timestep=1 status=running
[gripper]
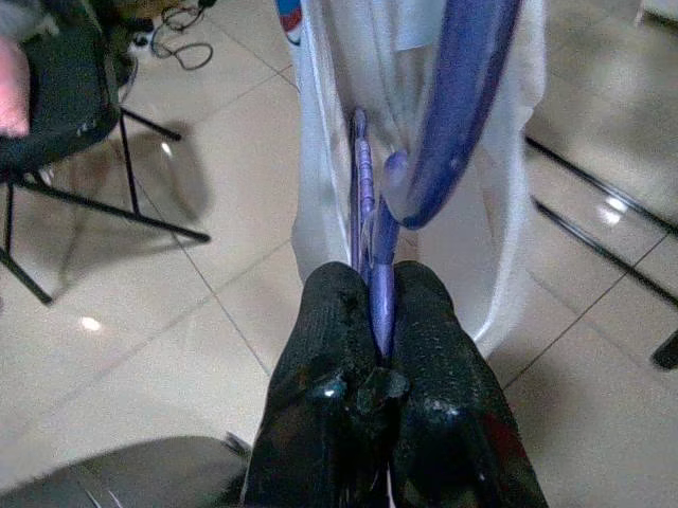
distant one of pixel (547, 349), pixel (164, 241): pixel (164, 241)
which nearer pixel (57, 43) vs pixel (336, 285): pixel (336, 285)
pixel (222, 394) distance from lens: 0.862 m
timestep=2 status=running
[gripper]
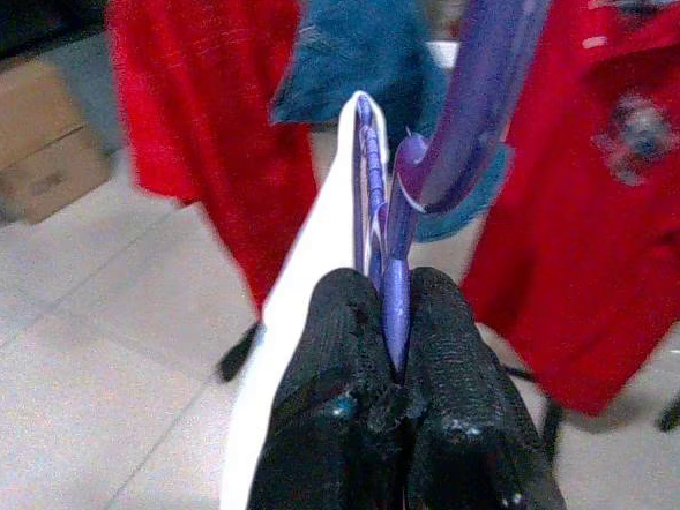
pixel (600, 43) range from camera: 0.475 m
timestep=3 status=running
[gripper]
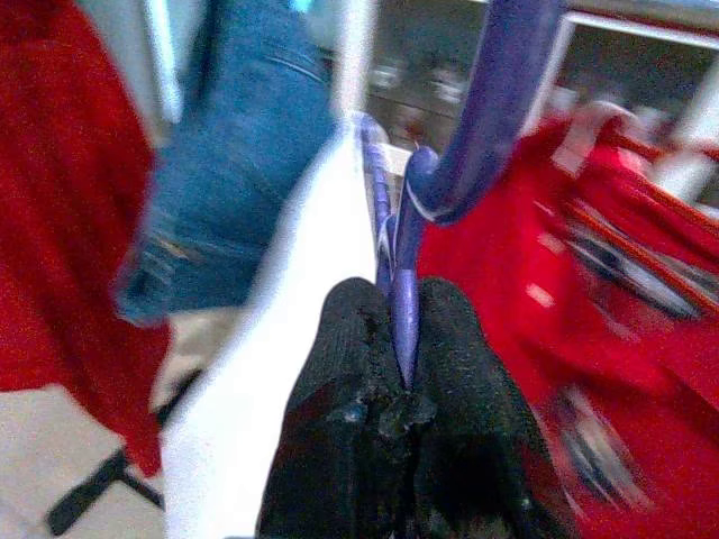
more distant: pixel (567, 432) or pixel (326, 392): pixel (567, 432)
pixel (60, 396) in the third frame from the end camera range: 0.913 m
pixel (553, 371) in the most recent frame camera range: 0.300 m
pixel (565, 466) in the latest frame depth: 0.300 m
